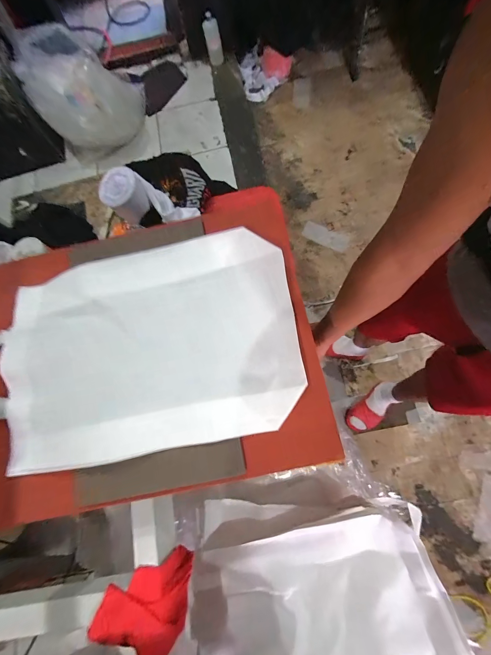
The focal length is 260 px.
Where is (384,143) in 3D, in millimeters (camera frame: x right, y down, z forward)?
(845, -1120, 1581)

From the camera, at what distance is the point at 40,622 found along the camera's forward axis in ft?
1.27

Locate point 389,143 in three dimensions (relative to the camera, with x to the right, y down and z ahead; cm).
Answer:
(88.0, -112.1, 158.5)

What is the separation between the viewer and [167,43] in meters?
1.75

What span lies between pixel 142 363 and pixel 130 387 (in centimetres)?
3.8

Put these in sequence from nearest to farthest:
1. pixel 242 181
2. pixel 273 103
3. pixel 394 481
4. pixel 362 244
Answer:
pixel 394 481 < pixel 362 244 < pixel 242 181 < pixel 273 103

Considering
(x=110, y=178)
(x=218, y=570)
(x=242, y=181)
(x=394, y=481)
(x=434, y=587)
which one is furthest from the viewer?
(x=242, y=181)

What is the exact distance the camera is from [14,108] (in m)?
1.25

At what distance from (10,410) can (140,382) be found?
7.58 inches

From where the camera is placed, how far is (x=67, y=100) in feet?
4.06

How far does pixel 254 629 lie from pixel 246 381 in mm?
502

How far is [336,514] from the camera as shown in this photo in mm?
482

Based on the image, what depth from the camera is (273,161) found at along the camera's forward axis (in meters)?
1.58

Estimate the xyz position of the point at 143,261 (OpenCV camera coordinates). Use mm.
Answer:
(-157, -101, 398)

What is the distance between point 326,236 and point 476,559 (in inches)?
59.88

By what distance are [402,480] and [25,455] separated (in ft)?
4.30

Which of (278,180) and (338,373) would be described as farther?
(278,180)

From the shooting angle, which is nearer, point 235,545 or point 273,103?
point 235,545

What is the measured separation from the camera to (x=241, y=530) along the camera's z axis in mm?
532

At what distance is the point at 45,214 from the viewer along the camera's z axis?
105.0cm

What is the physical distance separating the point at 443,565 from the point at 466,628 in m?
0.18

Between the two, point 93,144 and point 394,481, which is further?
point 93,144

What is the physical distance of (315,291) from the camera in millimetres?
1331
